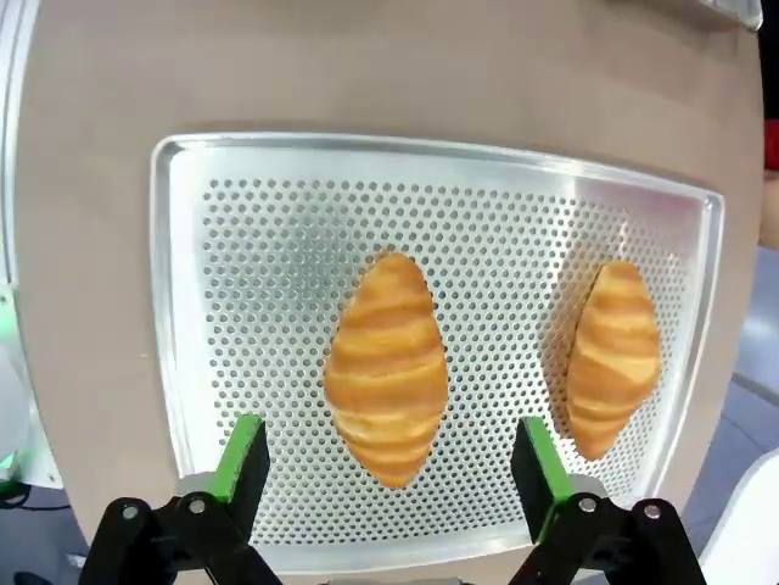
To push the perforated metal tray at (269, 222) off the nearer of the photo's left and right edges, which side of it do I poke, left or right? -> right
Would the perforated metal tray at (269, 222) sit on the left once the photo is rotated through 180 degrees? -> no
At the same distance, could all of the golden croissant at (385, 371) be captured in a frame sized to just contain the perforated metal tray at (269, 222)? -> yes
